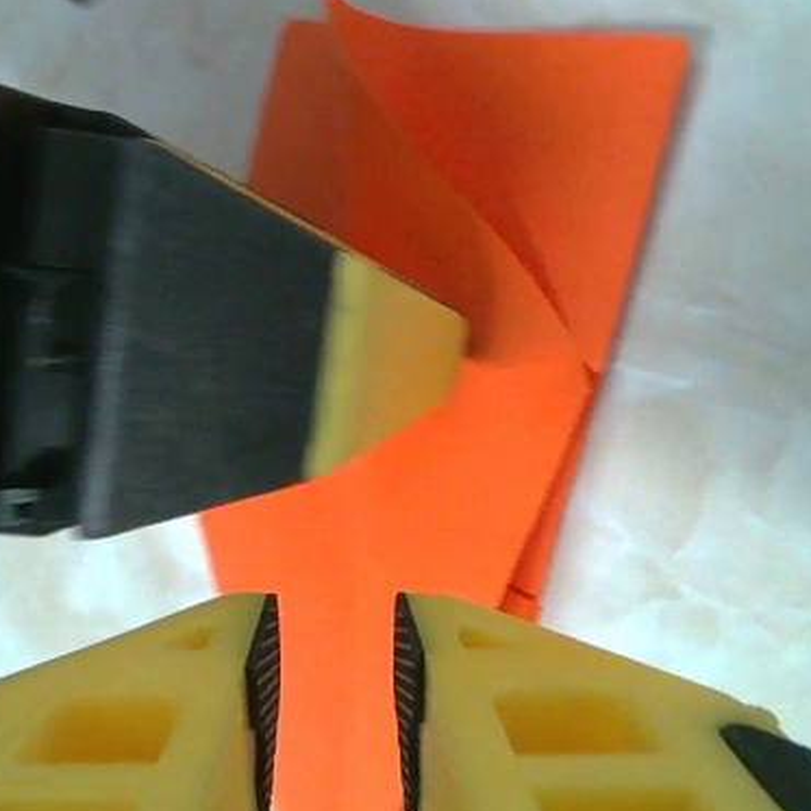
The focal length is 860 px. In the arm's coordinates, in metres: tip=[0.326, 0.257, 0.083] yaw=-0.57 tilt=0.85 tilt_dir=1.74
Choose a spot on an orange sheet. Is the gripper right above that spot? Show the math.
Orange sheet: at (490, 161)
Going straight down, the gripper lands at: (588, 553)
Offset right in the picture: about -0.015 m
Offset up in the picture: about 0.074 m
Picture right, in the arm's axes = (cos(yaw), sin(yaw)) = (cos(-0.57), sin(-0.57)) = (0.842, -0.540)
Picture up, in the arm's axes = (-sin(yaw), cos(yaw)) = (0.540, 0.842)
Move = offset right * picture right + offset up * picture up = -0.015 * (0.842, -0.540) + 0.074 * (0.540, 0.842) = (0.027, 0.070) m
Goal = tip + move = (0.326, 0.257) + (0.027, 0.070) = (0.353, 0.327) m
Length of the move = sqrt(0.027^2 + 0.070^2) = 0.075 m
Lined up (within 0.02 m)? 0.075 >= 0.02, so no
